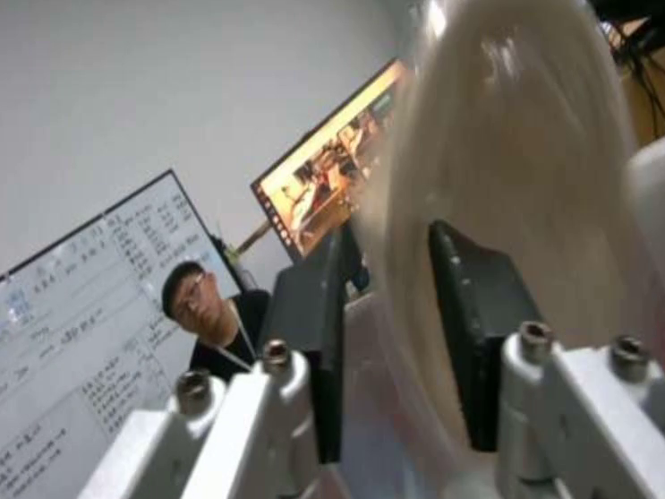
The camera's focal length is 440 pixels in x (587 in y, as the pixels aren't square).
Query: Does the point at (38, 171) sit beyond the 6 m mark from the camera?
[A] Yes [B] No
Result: [B] No
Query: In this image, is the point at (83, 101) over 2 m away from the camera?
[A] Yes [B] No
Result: [A] Yes
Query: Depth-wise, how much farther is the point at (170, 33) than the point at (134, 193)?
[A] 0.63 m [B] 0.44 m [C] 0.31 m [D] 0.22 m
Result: [A] 0.63 m
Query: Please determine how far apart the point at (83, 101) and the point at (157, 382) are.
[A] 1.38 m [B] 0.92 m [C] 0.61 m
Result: [A] 1.38 m
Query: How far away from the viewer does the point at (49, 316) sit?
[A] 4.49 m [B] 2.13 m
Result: [B] 2.13 m
